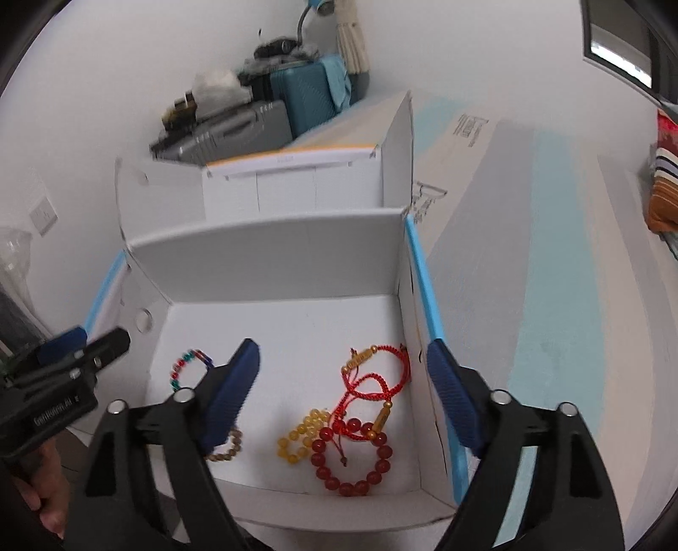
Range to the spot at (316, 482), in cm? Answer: 17.8 centimetres.
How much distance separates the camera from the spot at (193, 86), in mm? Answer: About 543 millimetres from the camera.
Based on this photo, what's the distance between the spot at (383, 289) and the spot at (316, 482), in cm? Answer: Roughly 21.8 centimetres in a straight line.
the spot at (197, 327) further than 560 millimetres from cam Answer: No
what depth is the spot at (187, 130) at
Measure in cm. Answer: That's 58.9 centimetres.
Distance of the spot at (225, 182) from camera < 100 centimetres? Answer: Yes
